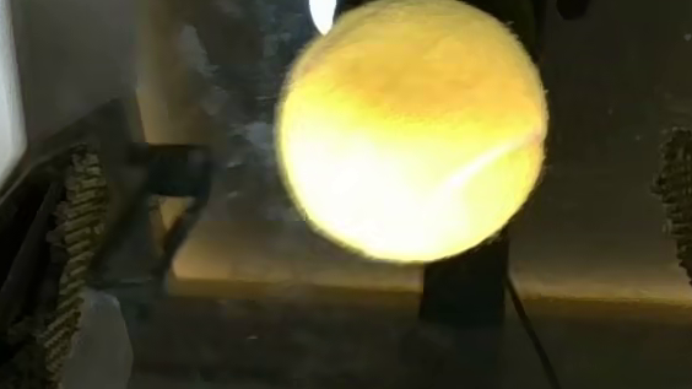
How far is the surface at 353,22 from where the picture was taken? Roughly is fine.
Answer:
18 cm
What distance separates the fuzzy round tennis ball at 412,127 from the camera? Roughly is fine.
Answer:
17 cm
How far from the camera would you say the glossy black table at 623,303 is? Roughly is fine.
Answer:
26 cm
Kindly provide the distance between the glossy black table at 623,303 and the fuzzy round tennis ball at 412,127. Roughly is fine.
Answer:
12 cm
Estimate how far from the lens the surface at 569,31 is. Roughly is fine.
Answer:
21 cm
